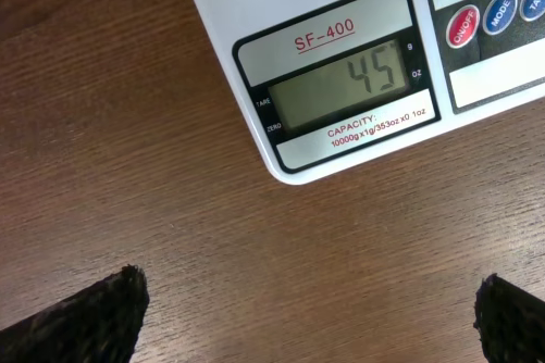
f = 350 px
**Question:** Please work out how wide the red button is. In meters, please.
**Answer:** 0.011 meters

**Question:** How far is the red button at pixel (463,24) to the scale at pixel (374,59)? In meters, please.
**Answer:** 0.036 meters

